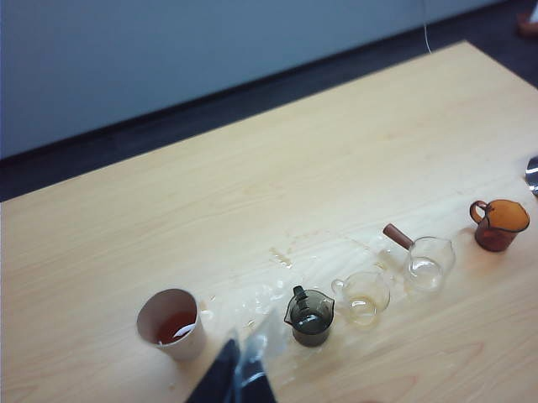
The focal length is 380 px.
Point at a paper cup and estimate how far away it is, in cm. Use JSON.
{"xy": [172, 302], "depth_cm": 50.3}
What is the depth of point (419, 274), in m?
0.57
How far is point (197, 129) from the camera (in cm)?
197.3
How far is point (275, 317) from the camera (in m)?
0.55
